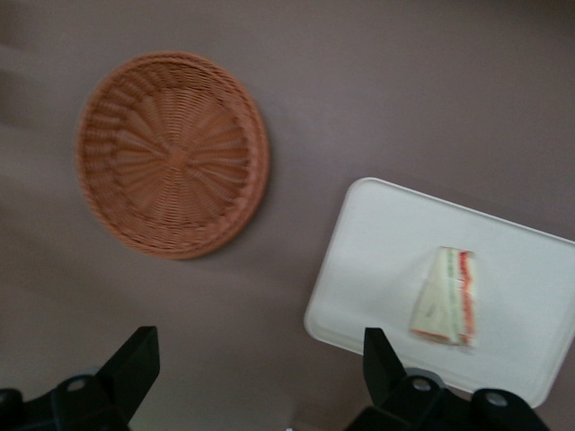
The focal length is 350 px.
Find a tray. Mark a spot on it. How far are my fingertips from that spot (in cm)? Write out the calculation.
Where the fingertips would meet: at (264, 331), depth ≈ 16.3 cm
Tray: at (377, 260), depth ≈ 53.2 cm
Forward = object depth - fingertip depth = 53.2 - 16.3 = 36.9 cm
Right of the fingertips ≈ 14.6 cm
Down from the fingertips ≈ 1.0 cm
Straight-line distance = √(forward² + right² + down²) = √(36.9² + 14.6² + 1.0²) = 39.7 cm
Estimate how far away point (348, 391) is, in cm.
55.8
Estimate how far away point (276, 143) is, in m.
0.532
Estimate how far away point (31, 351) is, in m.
0.611
